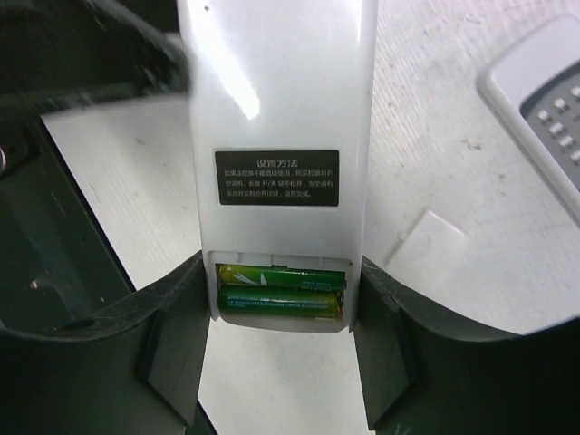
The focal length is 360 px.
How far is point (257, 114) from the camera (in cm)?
10.2
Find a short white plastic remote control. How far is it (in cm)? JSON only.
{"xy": [530, 86], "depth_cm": 19.3}
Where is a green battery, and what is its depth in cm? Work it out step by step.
Location: (232, 274)
Endpoints: (218, 272), (344, 282)
Apparent span = √((344 − 218)² + (282 − 272)²) = 126 px
True span ≈ 4.3 cm
Distance = focal length × true span ÷ apparent span = 360 × 4.3 ÷ 126 = 12.3 cm
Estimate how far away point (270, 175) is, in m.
0.107
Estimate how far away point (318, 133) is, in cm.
10.1
